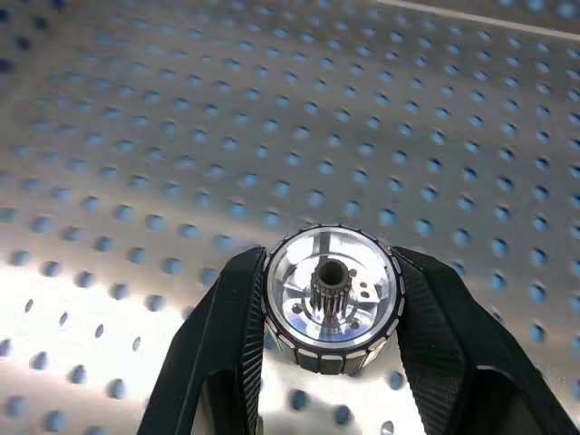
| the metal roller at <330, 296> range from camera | 8 cm |
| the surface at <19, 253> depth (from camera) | 16 cm |
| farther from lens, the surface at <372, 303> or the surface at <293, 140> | the surface at <293, 140> |
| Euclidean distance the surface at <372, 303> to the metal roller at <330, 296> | 1 cm |
